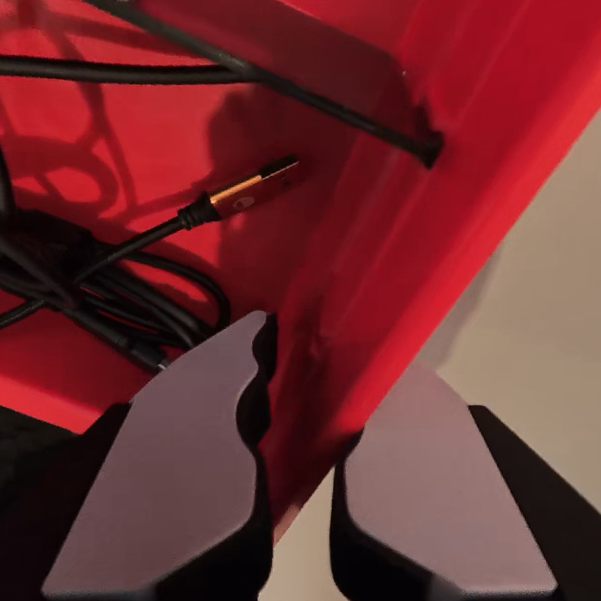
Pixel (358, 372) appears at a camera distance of 8.7 cm.
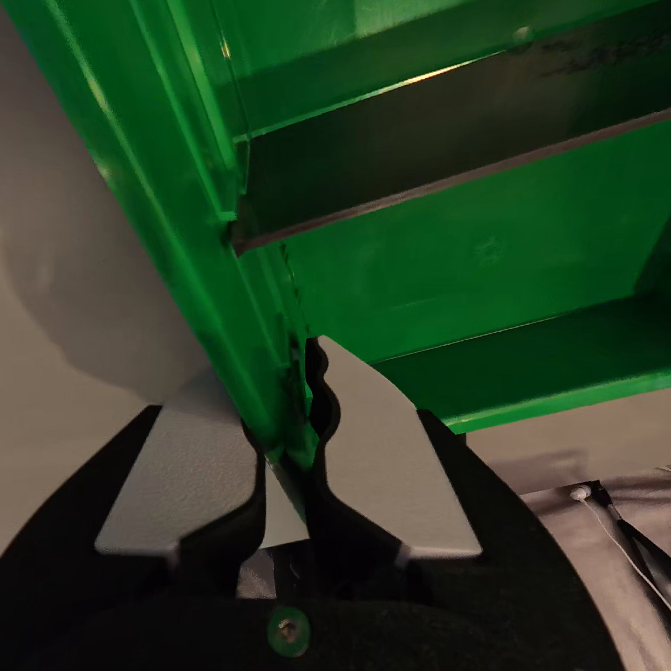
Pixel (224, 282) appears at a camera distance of 8.1 cm.
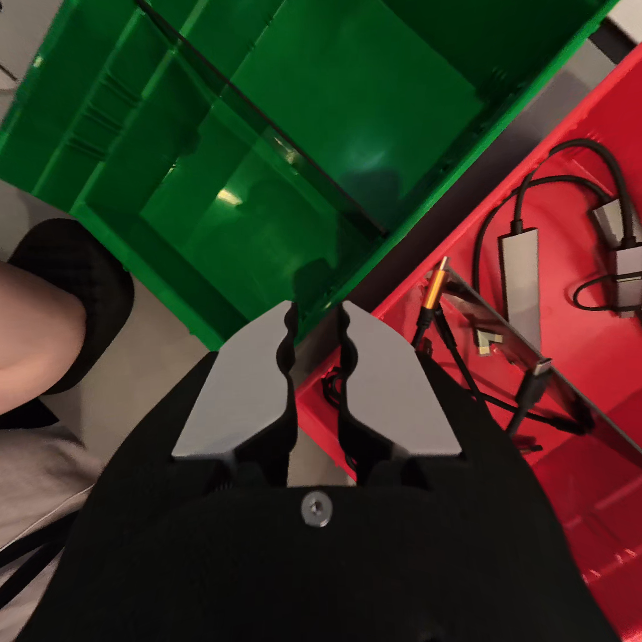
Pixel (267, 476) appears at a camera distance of 26.5 cm.
